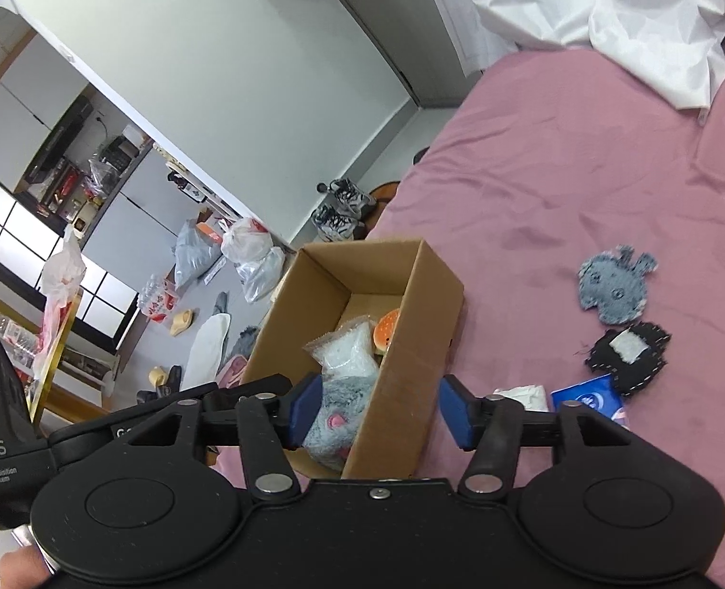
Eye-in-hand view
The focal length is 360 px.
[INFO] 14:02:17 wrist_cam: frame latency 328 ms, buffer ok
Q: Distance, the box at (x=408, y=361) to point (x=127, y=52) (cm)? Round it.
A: 130 centimeters
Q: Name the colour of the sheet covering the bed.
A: Dusty pink
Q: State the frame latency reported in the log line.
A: 328 ms
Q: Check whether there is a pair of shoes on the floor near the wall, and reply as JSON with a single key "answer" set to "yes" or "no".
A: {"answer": "yes"}
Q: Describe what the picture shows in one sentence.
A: A black gripper is held over a bed with an open cardboard box of soft items and a few small objects on it, with a cluttered floor and kitchen area in the background.
